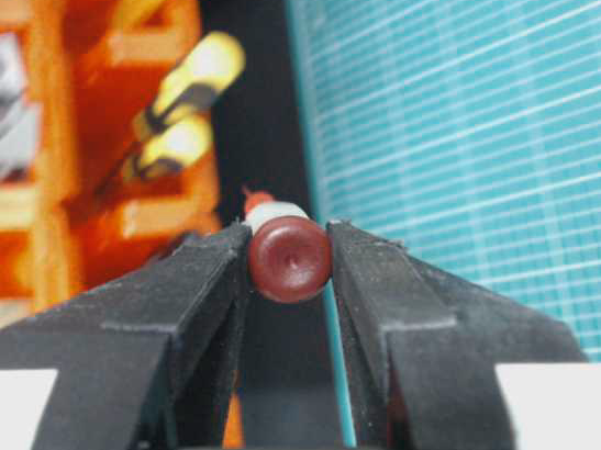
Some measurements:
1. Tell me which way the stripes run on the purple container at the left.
The container at the left is orange, not purple, and no stripes are visible on it.
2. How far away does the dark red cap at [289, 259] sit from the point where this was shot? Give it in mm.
Approx. 148 mm
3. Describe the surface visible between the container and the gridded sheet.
a plain dark surface
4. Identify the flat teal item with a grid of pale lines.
a cutting mat
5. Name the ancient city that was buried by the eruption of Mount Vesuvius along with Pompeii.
Herculaneum
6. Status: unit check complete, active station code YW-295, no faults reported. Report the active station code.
YW-295
